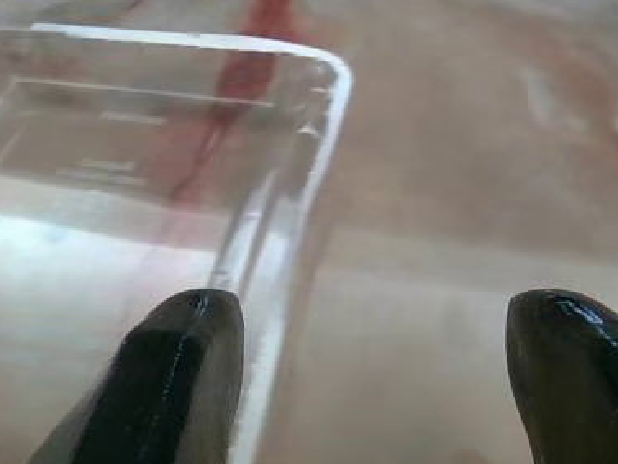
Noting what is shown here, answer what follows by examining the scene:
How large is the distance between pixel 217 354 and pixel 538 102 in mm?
131

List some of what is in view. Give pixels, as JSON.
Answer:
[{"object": "clear plastic tray", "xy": [74, 200]}]

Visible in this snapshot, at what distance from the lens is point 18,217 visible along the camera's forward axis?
0.532 feet

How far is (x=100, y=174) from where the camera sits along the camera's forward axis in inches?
6.71

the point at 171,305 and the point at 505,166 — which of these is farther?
the point at 505,166

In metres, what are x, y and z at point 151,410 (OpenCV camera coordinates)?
(-0.016, 0.018, 0.067)

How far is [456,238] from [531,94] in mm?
59

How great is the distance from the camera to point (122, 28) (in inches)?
8.43

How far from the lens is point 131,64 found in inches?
7.87

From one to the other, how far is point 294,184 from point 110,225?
45 millimetres

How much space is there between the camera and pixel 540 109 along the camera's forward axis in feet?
0.596

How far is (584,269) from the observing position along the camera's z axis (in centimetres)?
14.6

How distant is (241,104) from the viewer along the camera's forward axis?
18.6 centimetres

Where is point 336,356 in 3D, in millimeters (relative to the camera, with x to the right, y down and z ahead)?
(6, 25, 134)

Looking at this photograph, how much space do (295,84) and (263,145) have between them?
2.7cm

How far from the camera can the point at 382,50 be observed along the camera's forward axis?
20.2 centimetres

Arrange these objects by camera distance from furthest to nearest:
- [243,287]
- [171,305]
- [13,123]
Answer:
[13,123] > [243,287] > [171,305]

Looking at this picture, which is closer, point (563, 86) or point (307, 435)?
point (307, 435)
